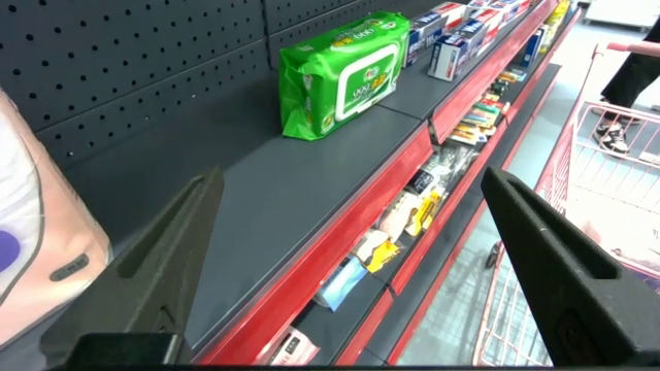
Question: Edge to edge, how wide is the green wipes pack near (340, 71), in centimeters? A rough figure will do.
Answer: 11 centimeters

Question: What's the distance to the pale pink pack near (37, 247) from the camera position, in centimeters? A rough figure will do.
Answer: 24 centimeters

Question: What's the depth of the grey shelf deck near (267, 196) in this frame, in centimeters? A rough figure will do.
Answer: 36 centimeters

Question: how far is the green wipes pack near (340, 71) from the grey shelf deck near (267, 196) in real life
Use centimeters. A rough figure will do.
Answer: 16 centimeters

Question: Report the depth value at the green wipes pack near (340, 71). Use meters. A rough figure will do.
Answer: 0.38 meters

